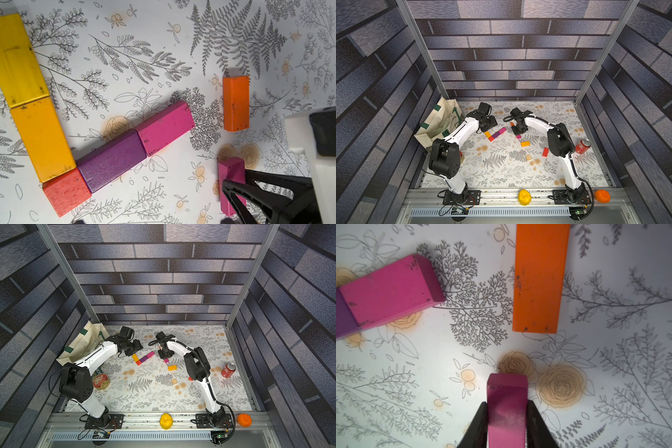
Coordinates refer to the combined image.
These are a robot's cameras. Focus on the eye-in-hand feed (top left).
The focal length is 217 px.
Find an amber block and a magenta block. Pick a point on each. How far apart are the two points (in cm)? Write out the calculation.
Amber block: at (42, 139), depth ≈ 17.0 cm
Magenta block: at (164, 128), depth ≈ 21.6 cm
Difference across the image ≈ 9.9 cm
Depth difference = 21.6 - 17.0 = 4.6 cm
Total distance = sqrt(difference across the image^2 + depth difference^2) = sqrt(9.9^2 + 4.6^2) = 10.9 cm
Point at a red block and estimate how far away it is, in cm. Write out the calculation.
Position in the image: (66, 191)
Opposite edges: (58, 176), (76, 206)
Span in pixels = sqrt((76 - 58)^2 + (206 - 176)^2) = 35 px
Real span ≈ 3.0 cm
Distance from the camera = focal length * real span / span in pixels = 217 * 3.0 / 35 = 18.6 cm
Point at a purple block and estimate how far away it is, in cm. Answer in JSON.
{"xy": [110, 160], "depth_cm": 19.6}
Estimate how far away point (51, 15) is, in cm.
17.7
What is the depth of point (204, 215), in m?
0.272
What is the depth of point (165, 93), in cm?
22.9
